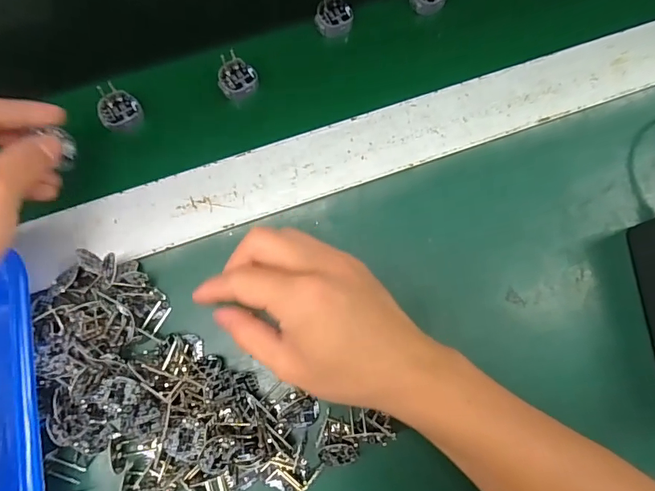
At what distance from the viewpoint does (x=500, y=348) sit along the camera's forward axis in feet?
1.00

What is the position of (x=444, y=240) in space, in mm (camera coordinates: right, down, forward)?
(83, -3, 319)

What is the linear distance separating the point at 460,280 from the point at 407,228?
5.1 centimetres

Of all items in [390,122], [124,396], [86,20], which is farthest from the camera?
[86,20]

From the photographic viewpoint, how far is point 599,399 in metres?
0.29

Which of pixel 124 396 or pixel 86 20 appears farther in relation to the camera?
pixel 86 20

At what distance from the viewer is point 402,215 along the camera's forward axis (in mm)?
321

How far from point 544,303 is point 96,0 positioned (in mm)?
508

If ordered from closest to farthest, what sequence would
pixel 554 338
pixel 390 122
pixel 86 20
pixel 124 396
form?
1. pixel 124 396
2. pixel 554 338
3. pixel 390 122
4. pixel 86 20

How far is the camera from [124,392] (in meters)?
0.27

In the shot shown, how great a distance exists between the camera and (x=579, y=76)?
1.129 ft

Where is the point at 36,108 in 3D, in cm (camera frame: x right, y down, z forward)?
(-16.4, -7.7, 26.0)

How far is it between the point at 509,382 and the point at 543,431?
0.06m

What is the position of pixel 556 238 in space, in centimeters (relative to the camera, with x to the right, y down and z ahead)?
(16.5, -0.5, 32.3)

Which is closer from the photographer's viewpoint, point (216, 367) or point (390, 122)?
point (216, 367)

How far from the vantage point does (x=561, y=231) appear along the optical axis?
0.33m

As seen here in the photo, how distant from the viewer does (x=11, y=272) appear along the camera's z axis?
0.917 feet

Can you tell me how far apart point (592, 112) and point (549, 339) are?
0.567ft

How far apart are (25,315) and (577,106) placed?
0.40m

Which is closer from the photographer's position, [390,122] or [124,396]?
[124,396]

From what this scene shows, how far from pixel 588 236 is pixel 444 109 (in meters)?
0.14

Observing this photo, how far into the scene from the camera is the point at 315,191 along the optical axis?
0.32 m

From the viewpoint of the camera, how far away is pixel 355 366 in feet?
0.75
